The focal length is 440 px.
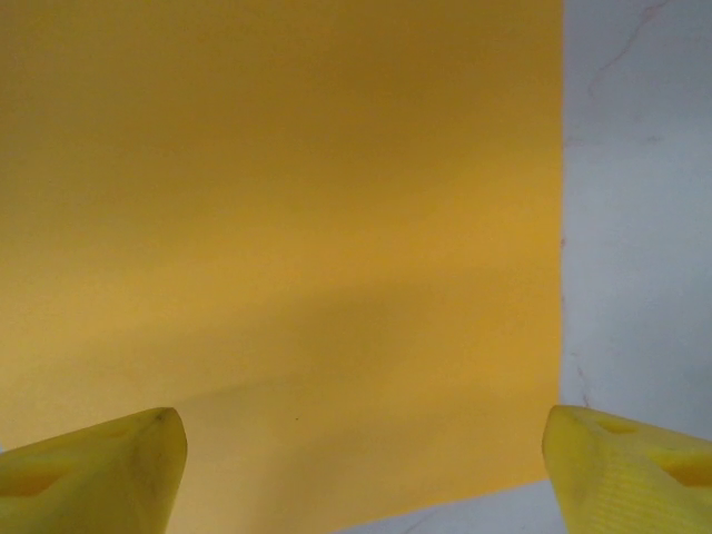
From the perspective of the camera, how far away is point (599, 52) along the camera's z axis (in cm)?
13.7

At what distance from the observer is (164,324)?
0.452 ft

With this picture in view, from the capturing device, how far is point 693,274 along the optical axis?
172 mm

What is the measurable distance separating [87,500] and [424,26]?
13.4cm

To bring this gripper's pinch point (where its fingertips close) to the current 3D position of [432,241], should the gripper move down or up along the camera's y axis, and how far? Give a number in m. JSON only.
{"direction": "up", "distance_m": 0.043}

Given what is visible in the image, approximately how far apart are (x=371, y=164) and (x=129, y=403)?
0.111 meters

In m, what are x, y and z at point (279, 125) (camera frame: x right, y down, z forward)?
(-0.022, -0.041, 0.126)

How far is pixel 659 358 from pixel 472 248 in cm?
10.3

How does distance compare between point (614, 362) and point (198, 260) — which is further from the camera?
point (614, 362)

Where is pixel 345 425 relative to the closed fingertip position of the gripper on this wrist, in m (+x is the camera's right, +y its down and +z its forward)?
(-0.006, 0.024, 0.069)

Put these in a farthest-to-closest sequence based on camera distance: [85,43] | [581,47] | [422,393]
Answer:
[422,393] > [581,47] > [85,43]

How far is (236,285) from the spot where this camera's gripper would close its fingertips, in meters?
0.066

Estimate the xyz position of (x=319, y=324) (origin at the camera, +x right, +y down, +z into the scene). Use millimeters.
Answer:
(-12, 19, 148)

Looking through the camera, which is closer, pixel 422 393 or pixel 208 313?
pixel 208 313

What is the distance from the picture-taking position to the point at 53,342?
0.133 meters

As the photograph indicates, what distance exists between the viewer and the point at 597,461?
0.074 meters

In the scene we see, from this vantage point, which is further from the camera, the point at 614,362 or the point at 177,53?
the point at 614,362

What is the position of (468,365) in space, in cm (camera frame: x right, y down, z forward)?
(4.2, 3.7, 16.4)

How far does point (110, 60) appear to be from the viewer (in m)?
0.114

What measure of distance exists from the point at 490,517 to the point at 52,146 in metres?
0.214

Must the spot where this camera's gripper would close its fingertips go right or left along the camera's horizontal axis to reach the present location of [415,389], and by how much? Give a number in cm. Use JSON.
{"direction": "right", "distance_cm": 2.0}

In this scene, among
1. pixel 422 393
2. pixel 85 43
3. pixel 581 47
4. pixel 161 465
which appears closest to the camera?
pixel 161 465

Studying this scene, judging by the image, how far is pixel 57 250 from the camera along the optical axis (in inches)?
4.93

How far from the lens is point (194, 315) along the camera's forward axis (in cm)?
13.9

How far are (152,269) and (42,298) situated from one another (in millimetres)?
33

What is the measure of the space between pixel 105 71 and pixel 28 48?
18 mm

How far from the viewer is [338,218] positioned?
0.138 m
